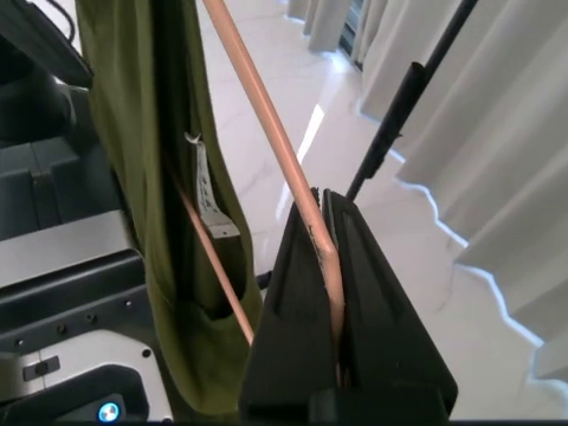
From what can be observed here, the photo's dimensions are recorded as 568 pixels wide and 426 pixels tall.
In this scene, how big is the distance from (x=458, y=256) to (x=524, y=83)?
603 millimetres

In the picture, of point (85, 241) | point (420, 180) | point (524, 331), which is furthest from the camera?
point (420, 180)

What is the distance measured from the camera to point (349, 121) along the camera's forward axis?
1724mm

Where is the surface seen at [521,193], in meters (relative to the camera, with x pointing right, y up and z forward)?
(0.729, 0.060, 1.156)

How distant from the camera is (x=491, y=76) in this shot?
1.179 meters

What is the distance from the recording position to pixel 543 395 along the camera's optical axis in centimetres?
112.8

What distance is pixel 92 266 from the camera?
368 mm

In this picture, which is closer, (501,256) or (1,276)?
(1,276)

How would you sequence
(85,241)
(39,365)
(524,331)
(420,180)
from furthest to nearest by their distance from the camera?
(420,180), (524,331), (85,241), (39,365)

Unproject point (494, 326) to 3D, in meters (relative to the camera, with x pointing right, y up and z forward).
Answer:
(0.692, -0.373, 1.240)

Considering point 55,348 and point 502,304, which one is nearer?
point 55,348

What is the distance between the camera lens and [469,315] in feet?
4.098

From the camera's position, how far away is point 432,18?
1.348m

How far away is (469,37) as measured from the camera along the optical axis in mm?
1217

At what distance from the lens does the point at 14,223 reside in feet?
1.257

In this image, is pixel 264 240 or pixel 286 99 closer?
pixel 264 240

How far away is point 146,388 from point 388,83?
1567mm

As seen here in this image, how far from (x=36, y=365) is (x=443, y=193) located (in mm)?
1410

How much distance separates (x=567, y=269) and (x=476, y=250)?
0.284 m

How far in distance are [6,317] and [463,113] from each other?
53.36 inches

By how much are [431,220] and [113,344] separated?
1.339 m

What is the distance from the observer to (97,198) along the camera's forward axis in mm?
413

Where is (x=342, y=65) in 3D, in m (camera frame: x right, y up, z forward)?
(0.302, 0.760, 1.964)
